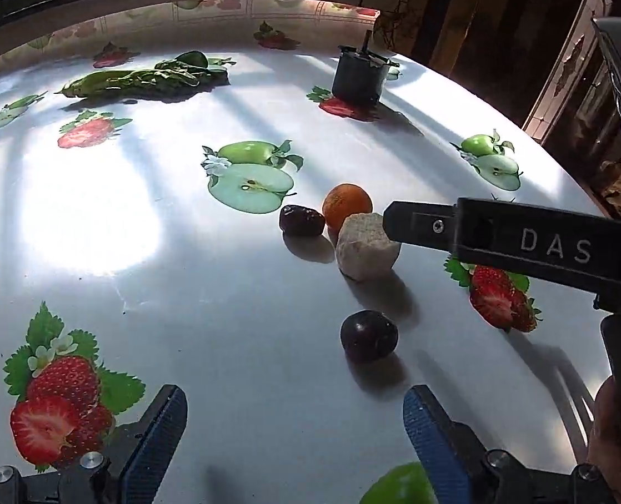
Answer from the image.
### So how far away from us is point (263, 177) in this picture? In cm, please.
24.1

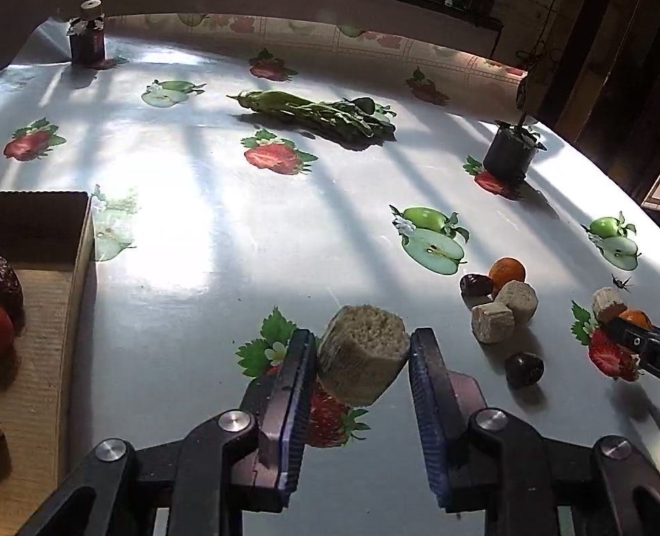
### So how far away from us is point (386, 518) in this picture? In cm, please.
18.3

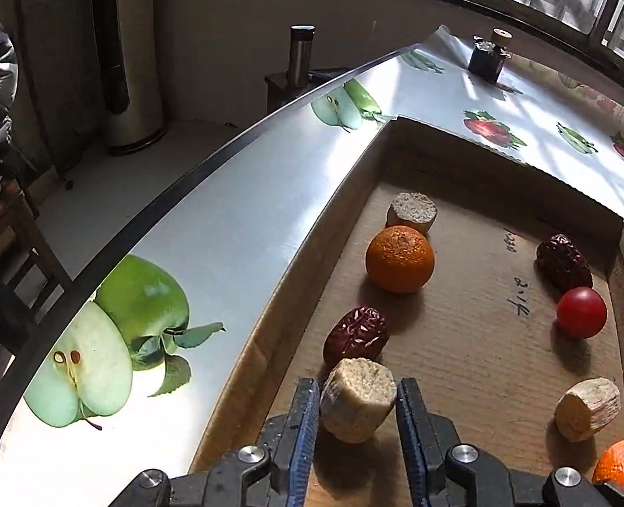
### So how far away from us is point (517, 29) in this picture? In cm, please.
83.3

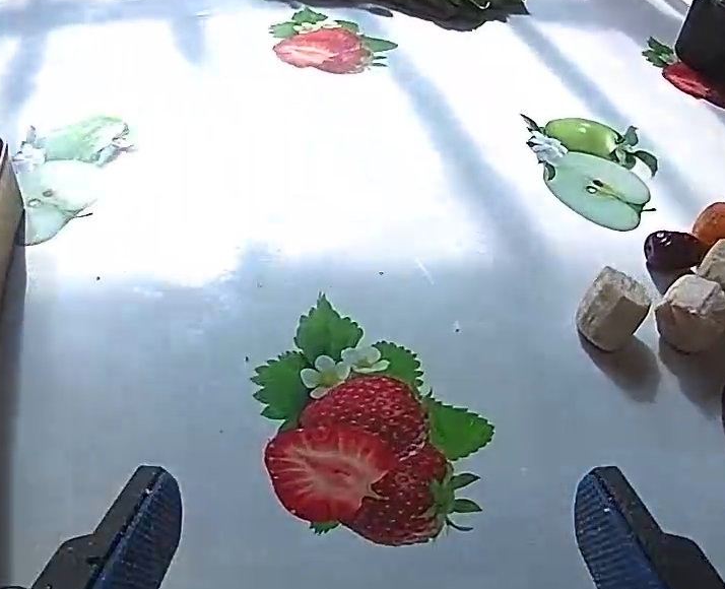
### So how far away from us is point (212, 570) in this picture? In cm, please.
16.7

